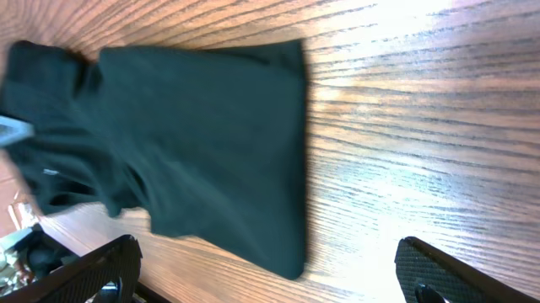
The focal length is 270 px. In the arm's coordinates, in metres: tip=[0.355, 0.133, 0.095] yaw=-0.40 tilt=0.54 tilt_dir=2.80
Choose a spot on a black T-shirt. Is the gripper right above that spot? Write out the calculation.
Black T-shirt: pixel (170, 124)
Where the gripper would land: (353, 142)
Error right in the picture: about -0.163 m
Error up in the picture: about -0.018 m (as if seen from straight overhead; perspective puts the point's pixel above the landing spot)
Picture right, in the arm's axes = (cos(yaw), sin(yaw)) = (cos(-0.40), sin(-0.40)) = (0.921, -0.389)
Picture up, in the arm's axes = (-sin(yaw), cos(yaw)) = (0.389, 0.921)
Move = error right * picture right + error up * picture up = -0.163 * (0.921, -0.389) + (-0.018) * (0.389, 0.921) = (-0.157, 0.047) m
New position = tip + move = (0.355, 0.133) + (-0.157, 0.047) = (0.198, 0.180) m
Distance to move = sqrt((-0.157)^2 + 0.047^2) = 0.164 m
Lined up (within 0.02 m)? 0.164 >= 0.02, so no
